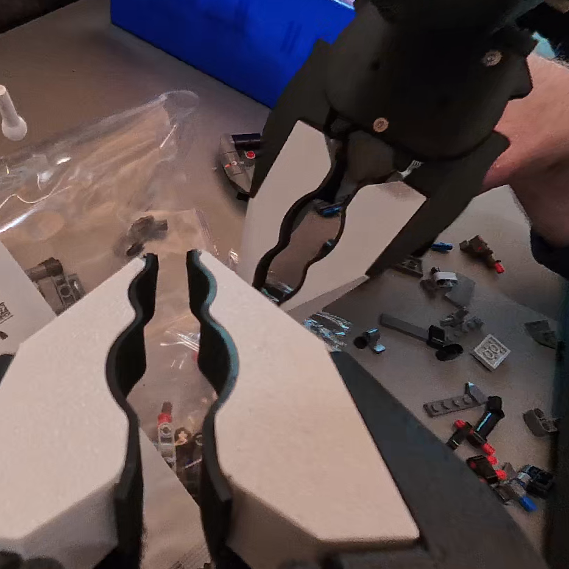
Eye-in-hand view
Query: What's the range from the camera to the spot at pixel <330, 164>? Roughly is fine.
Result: 9 inches
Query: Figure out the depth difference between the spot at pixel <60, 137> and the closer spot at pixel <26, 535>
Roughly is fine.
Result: 11 inches
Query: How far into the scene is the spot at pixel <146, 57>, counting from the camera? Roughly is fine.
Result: 18 inches
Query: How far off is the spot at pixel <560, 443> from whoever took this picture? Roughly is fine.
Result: 12 inches
